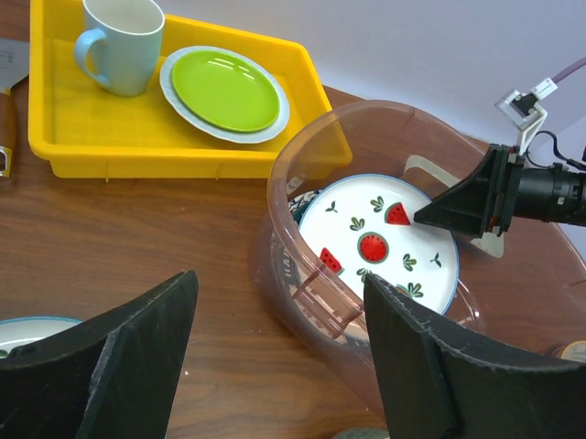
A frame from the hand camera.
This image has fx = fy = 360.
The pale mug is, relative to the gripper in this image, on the left.
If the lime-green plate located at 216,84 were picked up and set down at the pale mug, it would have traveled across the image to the left.
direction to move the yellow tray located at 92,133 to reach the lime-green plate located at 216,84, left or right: right
